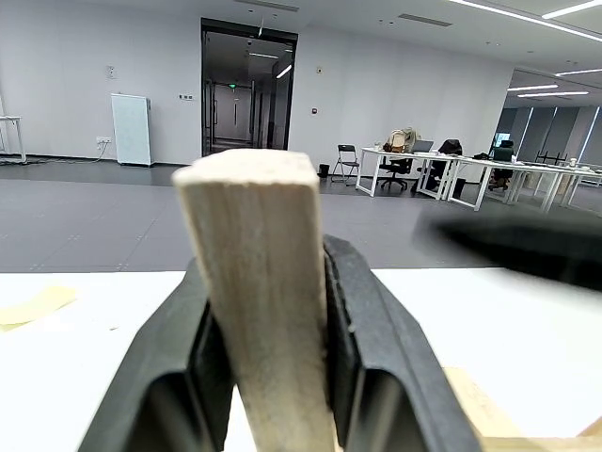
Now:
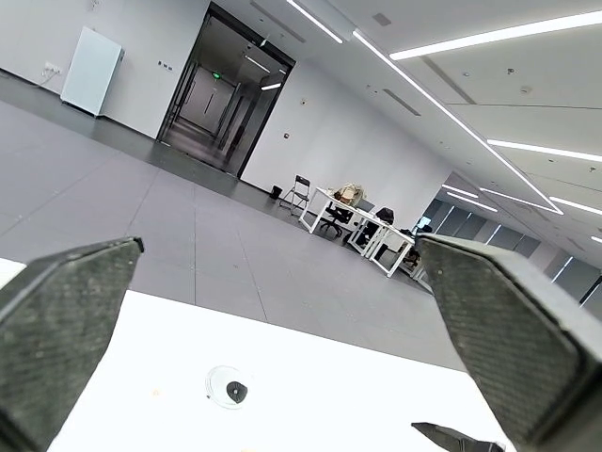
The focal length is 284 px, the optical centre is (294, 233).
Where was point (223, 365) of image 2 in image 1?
hidden
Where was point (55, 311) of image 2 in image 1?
out of view
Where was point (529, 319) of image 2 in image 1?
on the gripper
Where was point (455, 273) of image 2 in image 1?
on the gripper
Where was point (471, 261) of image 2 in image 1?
on the gripper
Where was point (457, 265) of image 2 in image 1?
on the gripper
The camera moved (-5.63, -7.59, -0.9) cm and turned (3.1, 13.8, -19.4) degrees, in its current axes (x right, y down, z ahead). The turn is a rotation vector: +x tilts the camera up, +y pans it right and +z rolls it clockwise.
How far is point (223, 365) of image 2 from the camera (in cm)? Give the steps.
Match in image 1: hidden, so can't triangulate
Depth by eye: about 36.3 cm
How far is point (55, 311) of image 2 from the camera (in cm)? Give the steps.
Match in image 1: out of view, so can't triangulate
Depth by eye: about 5.7 cm
